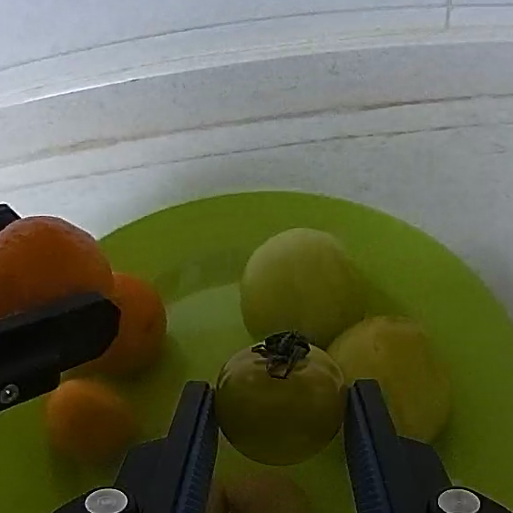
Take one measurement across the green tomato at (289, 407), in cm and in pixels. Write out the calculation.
Actual size ~ 2.6 cm
Edges: (216, 407), (344, 407)
Size in the image = 344 - 216 = 128 px
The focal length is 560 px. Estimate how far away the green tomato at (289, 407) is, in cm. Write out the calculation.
Depth = focal length * actual size / size in the image = 560 * 2.6 / 128 = 11.4 cm
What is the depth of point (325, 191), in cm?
30.8
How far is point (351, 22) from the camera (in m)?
0.333
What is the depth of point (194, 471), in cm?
8.9
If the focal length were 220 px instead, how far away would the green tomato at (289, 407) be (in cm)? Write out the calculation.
Depth = focal length * actual size / size in the image = 220 * 2.6 / 128 = 4.5 cm
